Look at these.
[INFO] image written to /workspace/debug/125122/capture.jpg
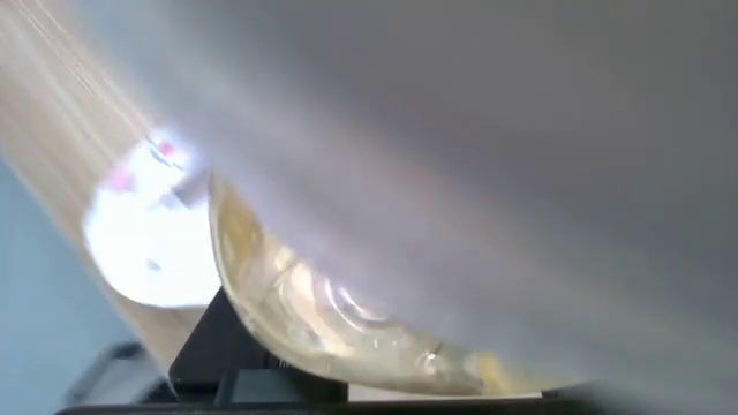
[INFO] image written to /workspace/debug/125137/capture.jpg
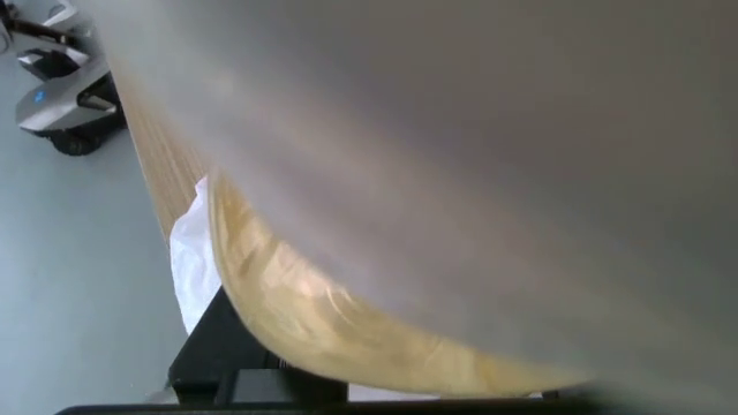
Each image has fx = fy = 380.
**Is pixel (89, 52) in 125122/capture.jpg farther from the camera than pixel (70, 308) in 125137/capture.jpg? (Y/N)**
N

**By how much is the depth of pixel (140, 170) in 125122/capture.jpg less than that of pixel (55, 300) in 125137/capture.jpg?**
33.9 inches

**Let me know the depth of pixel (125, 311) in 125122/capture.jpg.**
about 13.1 inches

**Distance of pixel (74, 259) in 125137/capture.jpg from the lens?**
about 48.6 inches

